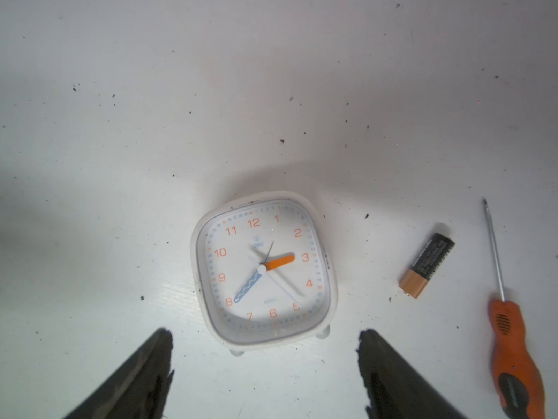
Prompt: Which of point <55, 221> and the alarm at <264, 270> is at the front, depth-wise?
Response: The alarm at <264, 270>.

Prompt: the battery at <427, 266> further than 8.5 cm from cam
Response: Yes.

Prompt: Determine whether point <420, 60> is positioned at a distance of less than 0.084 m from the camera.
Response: No.

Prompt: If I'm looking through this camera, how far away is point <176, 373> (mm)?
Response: 200 mm.

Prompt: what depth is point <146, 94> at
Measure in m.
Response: 0.177 m.

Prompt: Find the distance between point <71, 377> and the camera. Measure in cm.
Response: 19.8 cm.

